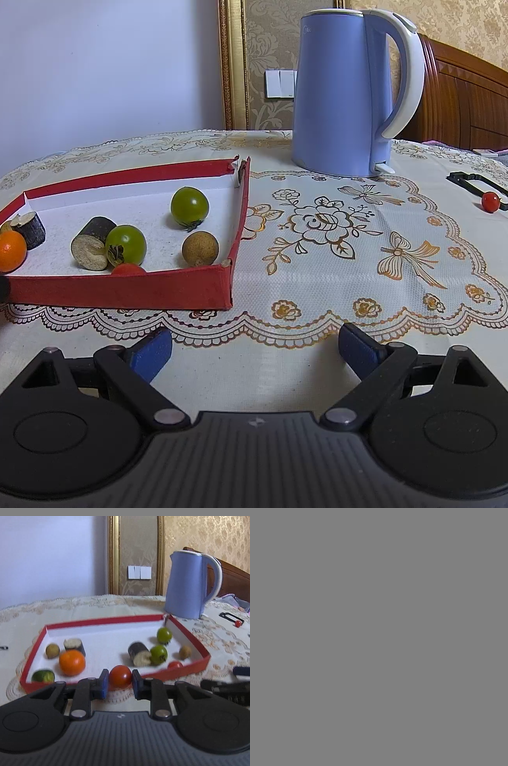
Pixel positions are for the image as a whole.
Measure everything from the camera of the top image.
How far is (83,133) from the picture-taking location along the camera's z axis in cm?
83.2

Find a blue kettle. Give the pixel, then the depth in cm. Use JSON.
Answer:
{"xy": [341, 90], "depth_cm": 29.9}

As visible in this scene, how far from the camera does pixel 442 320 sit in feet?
0.51

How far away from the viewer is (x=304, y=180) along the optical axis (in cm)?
34.4

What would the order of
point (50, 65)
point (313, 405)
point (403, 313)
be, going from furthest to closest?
point (50, 65)
point (403, 313)
point (313, 405)

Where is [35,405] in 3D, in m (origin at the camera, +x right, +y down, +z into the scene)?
(-0.052, 0.035, 0.047)

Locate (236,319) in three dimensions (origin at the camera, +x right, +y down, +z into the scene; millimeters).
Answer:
(-10, 39, 171)

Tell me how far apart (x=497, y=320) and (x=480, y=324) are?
0.73 inches

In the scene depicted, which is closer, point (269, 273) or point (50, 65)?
point (269, 273)

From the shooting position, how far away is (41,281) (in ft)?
0.51

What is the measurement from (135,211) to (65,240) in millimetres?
81

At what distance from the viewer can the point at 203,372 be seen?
140 millimetres

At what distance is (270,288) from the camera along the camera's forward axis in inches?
7.53

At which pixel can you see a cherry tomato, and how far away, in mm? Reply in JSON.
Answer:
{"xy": [490, 202], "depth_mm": 272}

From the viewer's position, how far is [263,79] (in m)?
0.75

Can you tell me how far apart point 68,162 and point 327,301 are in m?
0.59

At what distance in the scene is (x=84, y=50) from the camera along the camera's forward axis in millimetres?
671

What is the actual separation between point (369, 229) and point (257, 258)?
0.11 m

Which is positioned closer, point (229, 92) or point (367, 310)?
point (367, 310)
